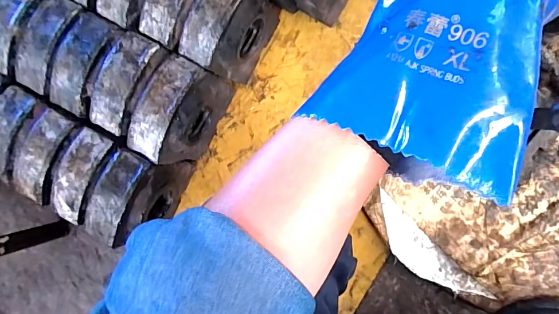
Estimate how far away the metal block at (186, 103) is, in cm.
60.2
